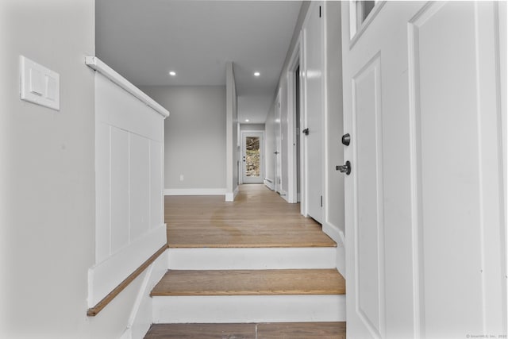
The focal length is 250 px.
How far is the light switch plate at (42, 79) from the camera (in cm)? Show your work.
Opposite edges: (20, 56), (58, 110)
Physical span ≈ 17.0 cm
Span in pixels = √((58 - 20)² + (110 - 56)²) = 66 px
Depth = focal length × physical span / span in pixels = 250 × 17.0 / 66 = 64.4 cm
